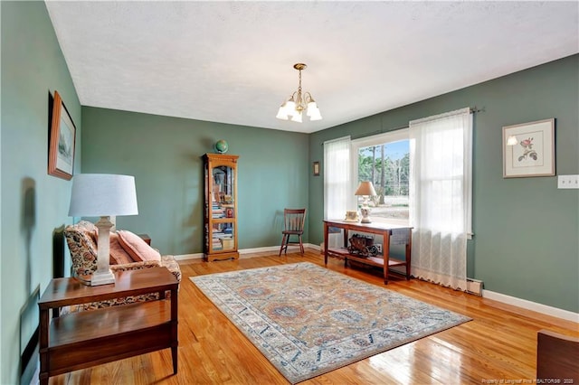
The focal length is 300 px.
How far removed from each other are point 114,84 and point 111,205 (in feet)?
7.93

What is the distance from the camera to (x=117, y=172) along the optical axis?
15.4 feet

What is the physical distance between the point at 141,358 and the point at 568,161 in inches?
155

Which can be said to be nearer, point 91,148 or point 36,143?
point 36,143

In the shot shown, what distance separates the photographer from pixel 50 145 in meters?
2.17

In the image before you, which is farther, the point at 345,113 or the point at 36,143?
the point at 345,113

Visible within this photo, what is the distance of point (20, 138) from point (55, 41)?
1.35 metres

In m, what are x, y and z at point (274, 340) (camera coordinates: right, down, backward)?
(-0.12, 1.15, -2.36)

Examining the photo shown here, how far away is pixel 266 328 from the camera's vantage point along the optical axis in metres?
2.57

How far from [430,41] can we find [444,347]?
2.41m

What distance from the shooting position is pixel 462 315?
2.84m

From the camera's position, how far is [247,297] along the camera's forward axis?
3311 mm

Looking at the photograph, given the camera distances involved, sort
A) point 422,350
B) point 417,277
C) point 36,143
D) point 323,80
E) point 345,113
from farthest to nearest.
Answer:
point 345,113 > point 417,277 > point 323,80 > point 422,350 > point 36,143

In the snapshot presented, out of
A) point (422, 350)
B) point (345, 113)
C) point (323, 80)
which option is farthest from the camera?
point (345, 113)

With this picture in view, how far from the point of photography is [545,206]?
294 cm

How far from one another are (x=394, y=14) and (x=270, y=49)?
40.9 inches

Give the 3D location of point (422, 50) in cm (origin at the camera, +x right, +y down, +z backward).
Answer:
(117, -125, -265)

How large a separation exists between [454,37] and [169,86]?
9.81ft

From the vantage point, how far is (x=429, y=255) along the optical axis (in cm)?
395

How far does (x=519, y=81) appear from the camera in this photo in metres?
3.14

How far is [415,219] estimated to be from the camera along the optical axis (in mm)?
4129

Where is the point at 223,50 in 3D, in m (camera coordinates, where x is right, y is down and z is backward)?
(-0.57, -1.25, -2.66)

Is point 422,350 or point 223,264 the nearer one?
point 422,350
